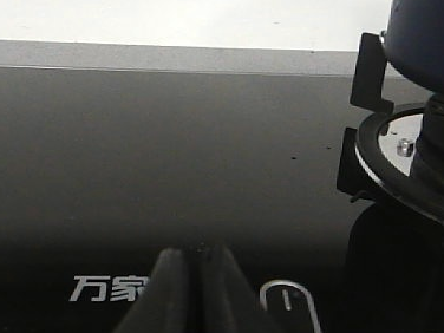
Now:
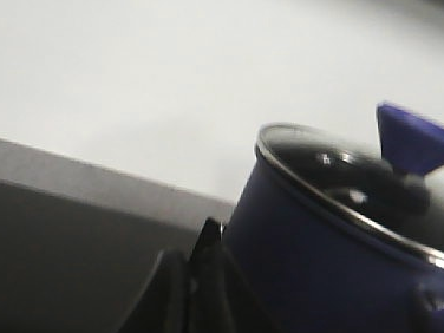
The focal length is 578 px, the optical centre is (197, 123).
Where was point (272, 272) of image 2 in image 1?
out of view
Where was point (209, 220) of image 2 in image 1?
[364, 35]
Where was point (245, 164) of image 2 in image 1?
[385, 4]
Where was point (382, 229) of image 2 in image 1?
out of view
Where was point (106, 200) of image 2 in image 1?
[246, 70]
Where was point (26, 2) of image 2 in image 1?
out of view
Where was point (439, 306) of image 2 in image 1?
out of view
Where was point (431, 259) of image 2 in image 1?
out of view
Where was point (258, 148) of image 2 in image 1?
out of view
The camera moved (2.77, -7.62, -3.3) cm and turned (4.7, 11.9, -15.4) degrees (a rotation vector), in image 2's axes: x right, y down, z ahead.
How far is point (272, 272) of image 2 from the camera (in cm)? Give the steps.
Same point in image 1: out of view, so can't triangulate
Estimated depth ≈ 30.9 cm
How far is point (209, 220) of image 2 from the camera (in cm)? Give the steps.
Same point in image 1: (364, 35)
Lens distortion: small
Corrected for the turn = (364, 35) rotated by (-4.7, -11.9, 15.4) degrees = (250, 115)
Disparity in y = 115 − 220 = -105 px
Pixels from centre = 115 − 123 = -8 px
Depth = (focal length × move down − pixels from centre × move ahead) ÷ disparity = (578 × (-7.62) − (-8) × (-3.3)) ÷ (-105) = (-4404.36 − 26.4) ÷ (-105) = -4430.76 ÷ (-105) = 42.2 cm
